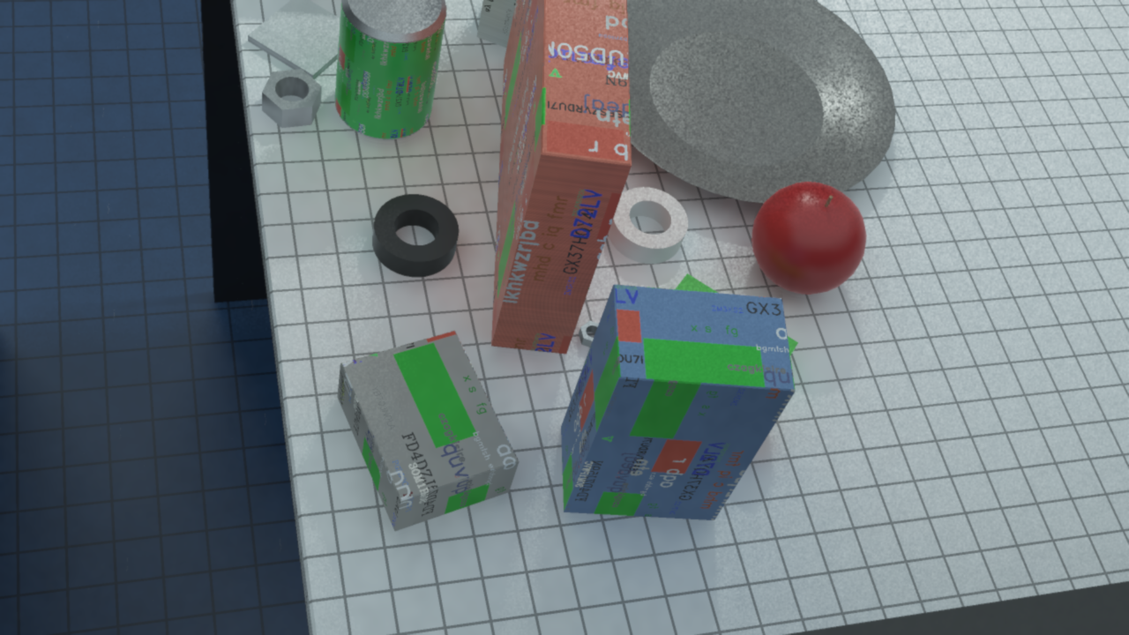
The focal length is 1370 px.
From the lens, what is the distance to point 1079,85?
3.993ft

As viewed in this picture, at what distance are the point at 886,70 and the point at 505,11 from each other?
0.341m

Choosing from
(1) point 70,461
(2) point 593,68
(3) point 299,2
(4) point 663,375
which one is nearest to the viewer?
(4) point 663,375

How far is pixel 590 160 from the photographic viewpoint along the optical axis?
786mm

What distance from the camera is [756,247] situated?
0.997 m

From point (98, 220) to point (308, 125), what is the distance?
1.116 meters

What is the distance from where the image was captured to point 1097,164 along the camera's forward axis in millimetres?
1164

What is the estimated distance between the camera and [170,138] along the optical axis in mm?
2136

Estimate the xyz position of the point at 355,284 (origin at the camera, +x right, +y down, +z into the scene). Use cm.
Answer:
(-14.6, -2.3, 95.6)

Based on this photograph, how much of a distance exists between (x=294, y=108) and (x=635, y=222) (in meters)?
0.267

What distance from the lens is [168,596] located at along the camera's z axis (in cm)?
173.1

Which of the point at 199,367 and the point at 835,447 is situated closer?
the point at 835,447

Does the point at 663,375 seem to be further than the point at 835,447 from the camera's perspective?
No

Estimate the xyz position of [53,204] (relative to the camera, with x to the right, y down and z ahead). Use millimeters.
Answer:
(-758, -168, 2029)

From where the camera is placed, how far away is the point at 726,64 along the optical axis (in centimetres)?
114.2

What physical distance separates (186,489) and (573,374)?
3.358 feet

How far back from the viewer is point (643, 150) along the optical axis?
1.044m
